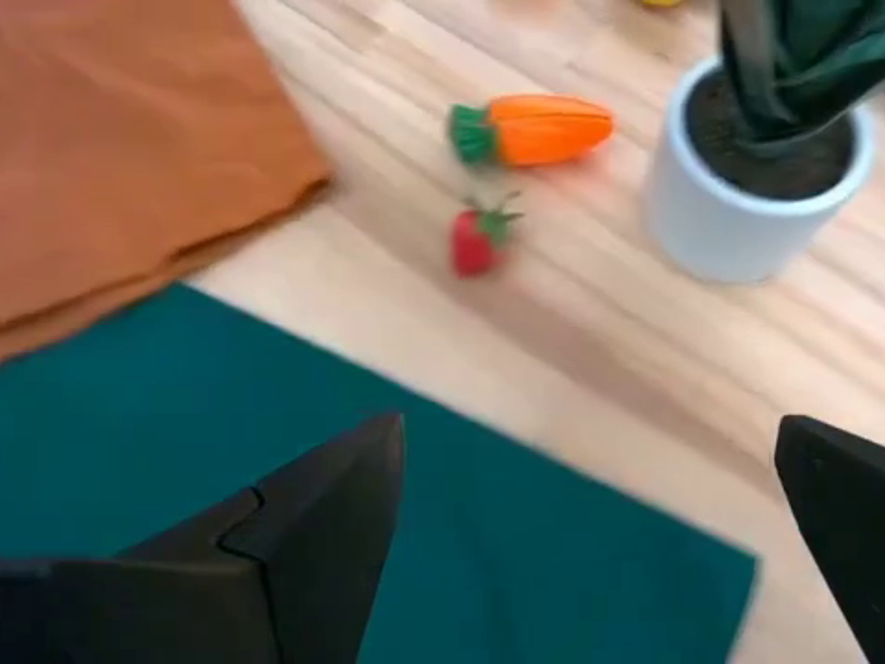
**Longest side of the orange toy carrot — how long (cm)? Roughly is fine.**
9 centimeters

**Teleop here, how wide is the orange toy carrot so I can set the jaws (cm)? Roughly is fine.**
4 centimeters

**Tell me which of the potted plant and the orange toy carrot sits nearer to the lens.**
the potted plant

**Give an estimate of the distance between the orange toy carrot at (535, 130) and the potted plant at (764, 154). Give it in cm. Roughly is fine.**
12 centimeters

**Depth to the small red strawberry, please. Give it in cm. Roughly is fine.**
31 centimeters

